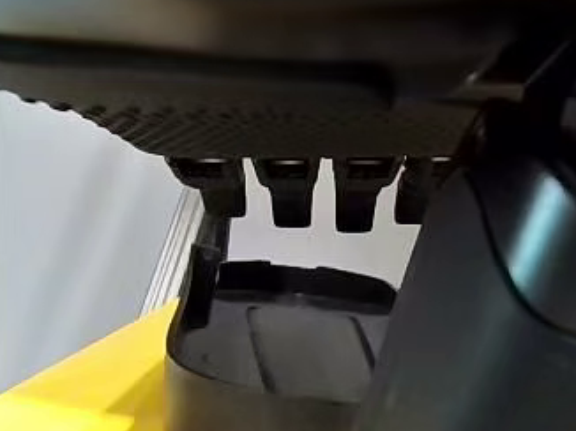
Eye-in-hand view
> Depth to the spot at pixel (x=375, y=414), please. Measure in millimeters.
roughly 71 millimeters
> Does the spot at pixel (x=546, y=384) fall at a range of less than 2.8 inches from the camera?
yes
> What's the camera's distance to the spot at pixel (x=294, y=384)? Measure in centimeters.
roughly 23.5 centimeters
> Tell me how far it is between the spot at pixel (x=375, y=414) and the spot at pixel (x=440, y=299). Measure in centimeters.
roughly 2.1 centimeters
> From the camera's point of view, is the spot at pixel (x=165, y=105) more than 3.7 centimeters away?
yes
